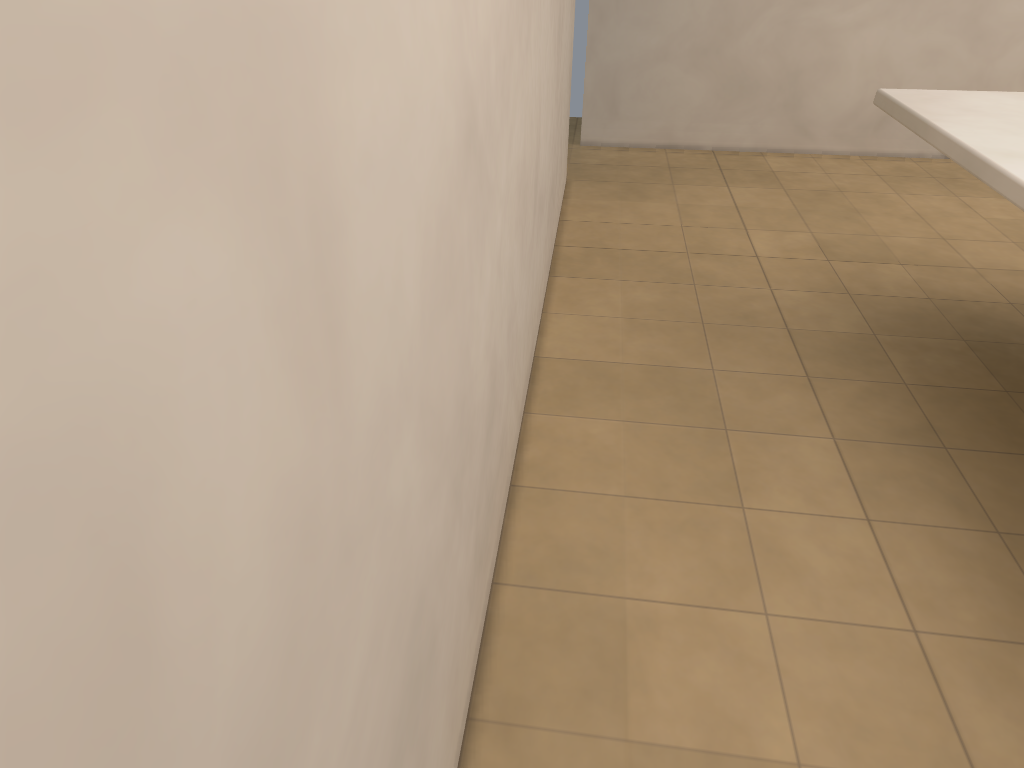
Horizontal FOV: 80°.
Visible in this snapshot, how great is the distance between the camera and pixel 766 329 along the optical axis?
2.223 metres

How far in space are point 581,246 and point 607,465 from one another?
1407mm

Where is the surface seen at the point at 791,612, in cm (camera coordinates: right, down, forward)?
(60.3, 49.3, 131.6)

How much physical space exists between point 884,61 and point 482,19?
148.55 inches

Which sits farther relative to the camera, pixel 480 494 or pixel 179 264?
pixel 480 494

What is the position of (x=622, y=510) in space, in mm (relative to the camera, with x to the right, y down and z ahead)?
(280, 320, 1545)

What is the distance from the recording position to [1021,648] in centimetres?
125.0

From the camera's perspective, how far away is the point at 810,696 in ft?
3.853

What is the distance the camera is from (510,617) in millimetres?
1309

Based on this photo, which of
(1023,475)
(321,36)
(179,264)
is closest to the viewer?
(179,264)

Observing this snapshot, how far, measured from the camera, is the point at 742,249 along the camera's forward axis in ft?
9.056

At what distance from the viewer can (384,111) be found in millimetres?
453

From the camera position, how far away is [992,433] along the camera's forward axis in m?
1.771

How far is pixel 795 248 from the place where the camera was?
2767mm

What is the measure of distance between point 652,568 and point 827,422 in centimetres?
79.8

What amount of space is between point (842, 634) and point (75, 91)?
1497 mm

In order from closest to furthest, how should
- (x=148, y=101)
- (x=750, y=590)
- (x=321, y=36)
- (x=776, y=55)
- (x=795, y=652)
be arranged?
(x=148, y=101), (x=321, y=36), (x=795, y=652), (x=750, y=590), (x=776, y=55)

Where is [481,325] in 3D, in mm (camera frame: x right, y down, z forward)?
(-48, -92, 964)

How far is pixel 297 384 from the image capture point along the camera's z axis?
0.347 metres

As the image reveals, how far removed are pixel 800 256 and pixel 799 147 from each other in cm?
158.1

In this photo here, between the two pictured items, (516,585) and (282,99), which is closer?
(282,99)

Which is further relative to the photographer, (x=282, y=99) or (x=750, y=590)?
(x=750, y=590)

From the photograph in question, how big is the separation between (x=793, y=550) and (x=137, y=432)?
151.1 cm
